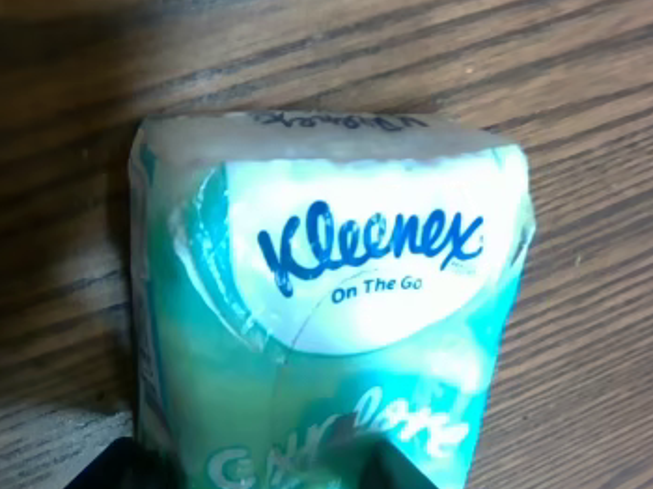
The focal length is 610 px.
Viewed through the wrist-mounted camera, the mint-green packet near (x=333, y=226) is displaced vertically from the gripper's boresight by four centimetres up.
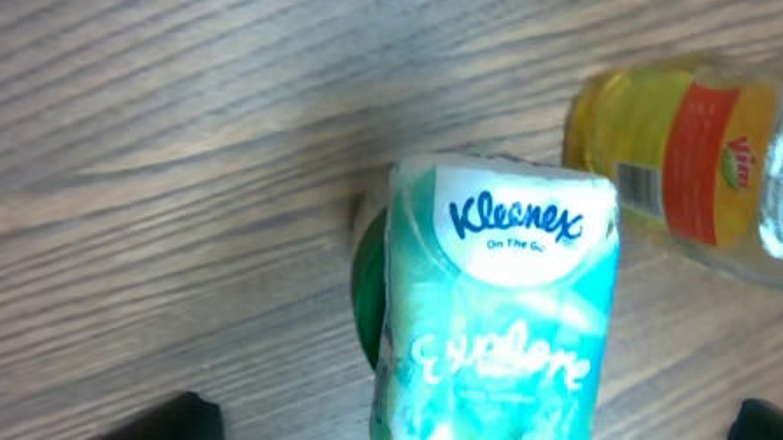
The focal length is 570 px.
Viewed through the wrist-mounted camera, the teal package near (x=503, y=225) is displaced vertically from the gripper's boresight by two centimetres up.
